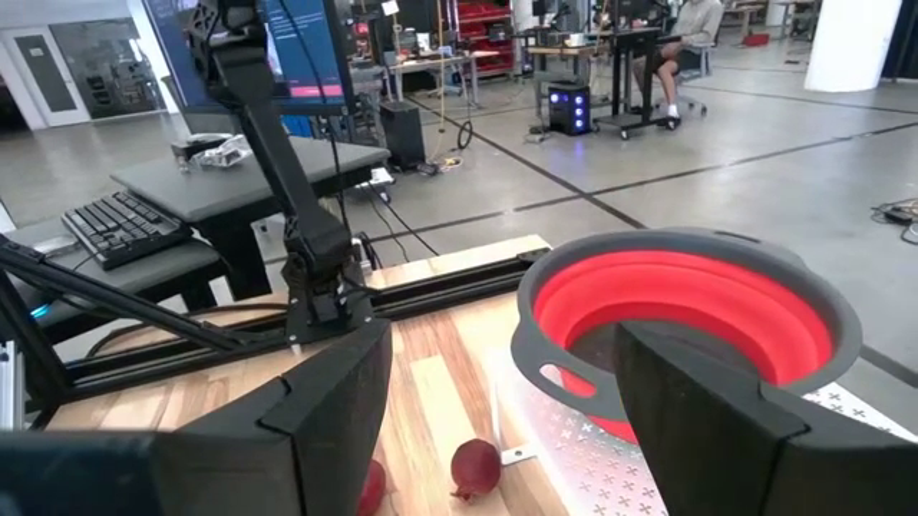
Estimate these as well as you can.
Prompt: Is the gap between the fingertips and the red fruit at pixel (476, 457) smaller than 70cm? Return a boolean.
Response: true

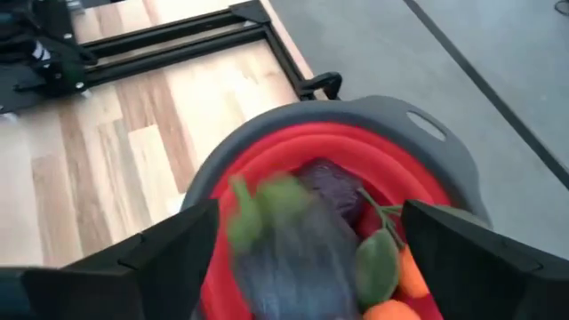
Prompt: Is the gap between the fingertips and the red bowl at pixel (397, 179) smaller than 20cm? Return a boolean.
Response: true

